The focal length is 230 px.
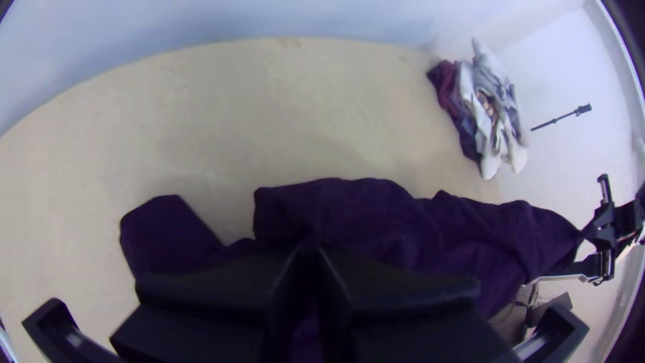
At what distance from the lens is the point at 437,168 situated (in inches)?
16.00

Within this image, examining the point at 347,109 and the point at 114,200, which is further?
the point at 347,109

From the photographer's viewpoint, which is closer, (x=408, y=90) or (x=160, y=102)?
(x=160, y=102)

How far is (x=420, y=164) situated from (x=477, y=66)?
0.319 m

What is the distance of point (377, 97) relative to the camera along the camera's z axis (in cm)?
37.2

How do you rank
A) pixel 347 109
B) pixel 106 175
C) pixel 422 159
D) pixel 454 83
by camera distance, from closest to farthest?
pixel 106 175
pixel 347 109
pixel 422 159
pixel 454 83

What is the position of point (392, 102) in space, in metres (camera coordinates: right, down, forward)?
(0.160, -0.154, 0.389)

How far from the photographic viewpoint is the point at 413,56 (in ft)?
1.641

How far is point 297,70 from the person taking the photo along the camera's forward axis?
0.310 metres

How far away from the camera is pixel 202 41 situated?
0.275 m

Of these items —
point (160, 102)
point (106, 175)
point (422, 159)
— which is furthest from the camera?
point (422, 159)

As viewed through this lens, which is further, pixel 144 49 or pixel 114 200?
pixel 144 49

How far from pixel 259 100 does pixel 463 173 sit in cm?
47.9

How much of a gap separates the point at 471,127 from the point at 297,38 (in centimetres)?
47.3

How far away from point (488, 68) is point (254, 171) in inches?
20.92

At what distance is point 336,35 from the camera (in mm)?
414

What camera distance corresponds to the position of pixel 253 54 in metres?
0.283

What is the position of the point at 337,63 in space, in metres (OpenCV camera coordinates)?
(0.053, -0.207, 0.351)

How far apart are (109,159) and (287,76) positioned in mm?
249

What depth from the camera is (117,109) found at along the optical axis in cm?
18.9

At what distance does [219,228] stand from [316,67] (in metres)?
0.271

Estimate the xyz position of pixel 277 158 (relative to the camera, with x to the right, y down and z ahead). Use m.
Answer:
(-0.033, -0.032, 0.263)

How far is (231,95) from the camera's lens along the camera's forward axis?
256mm
